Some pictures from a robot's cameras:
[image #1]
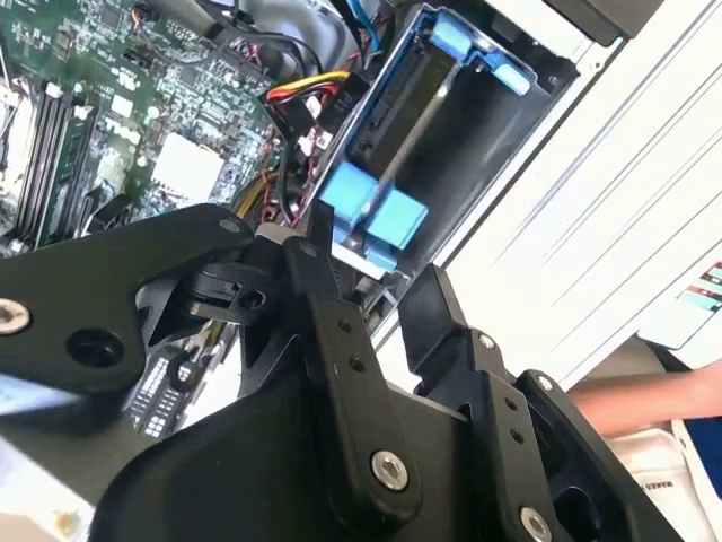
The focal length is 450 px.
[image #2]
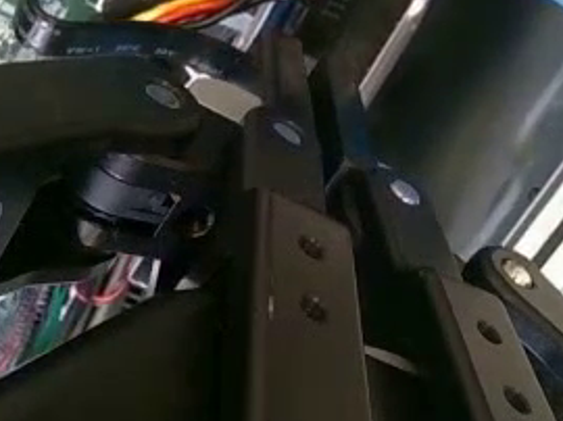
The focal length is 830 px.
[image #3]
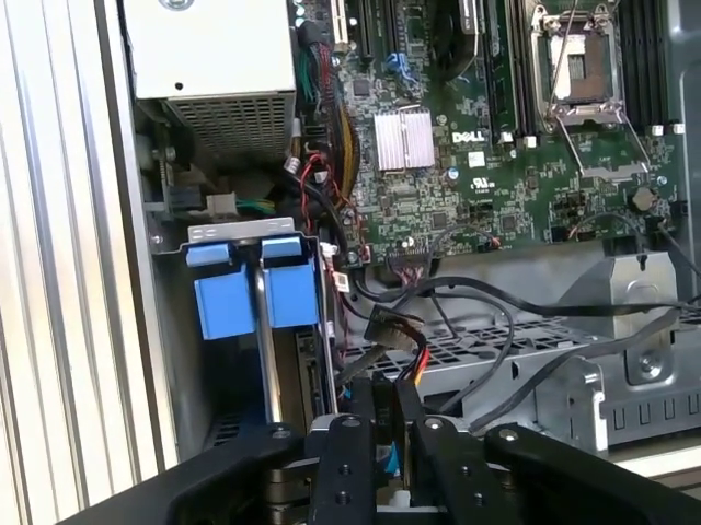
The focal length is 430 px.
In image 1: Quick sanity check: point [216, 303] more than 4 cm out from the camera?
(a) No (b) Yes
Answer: b
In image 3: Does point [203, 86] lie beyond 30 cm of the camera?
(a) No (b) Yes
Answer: a
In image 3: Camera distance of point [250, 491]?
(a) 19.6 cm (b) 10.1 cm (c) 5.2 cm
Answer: b
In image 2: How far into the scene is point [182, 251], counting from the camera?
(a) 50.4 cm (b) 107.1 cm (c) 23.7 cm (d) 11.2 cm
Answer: d
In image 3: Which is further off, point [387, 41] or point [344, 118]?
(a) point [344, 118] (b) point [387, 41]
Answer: b
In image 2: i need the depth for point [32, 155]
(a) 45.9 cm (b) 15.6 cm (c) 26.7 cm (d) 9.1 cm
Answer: d
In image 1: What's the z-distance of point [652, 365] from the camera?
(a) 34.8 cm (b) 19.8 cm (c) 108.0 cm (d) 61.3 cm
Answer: d
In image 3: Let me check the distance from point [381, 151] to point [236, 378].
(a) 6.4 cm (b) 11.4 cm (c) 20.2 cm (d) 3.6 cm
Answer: c
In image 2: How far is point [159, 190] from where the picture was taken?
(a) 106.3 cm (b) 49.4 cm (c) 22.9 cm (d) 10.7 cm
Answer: d
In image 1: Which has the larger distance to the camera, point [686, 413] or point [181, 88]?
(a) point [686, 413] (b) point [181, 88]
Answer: a
